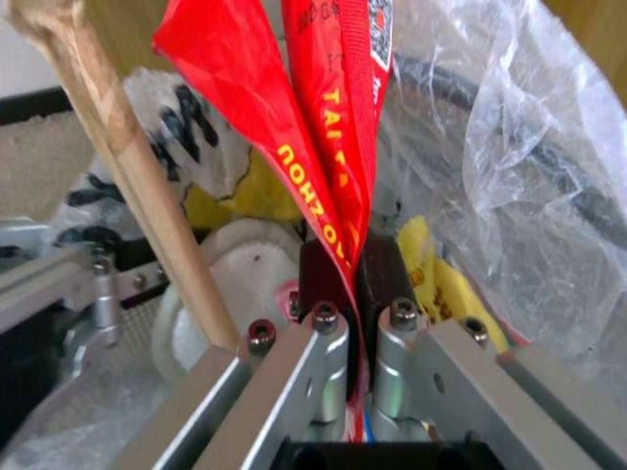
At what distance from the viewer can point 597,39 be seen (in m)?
0.449

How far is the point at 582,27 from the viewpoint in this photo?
0.466 metres

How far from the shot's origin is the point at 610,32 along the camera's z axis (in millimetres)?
430
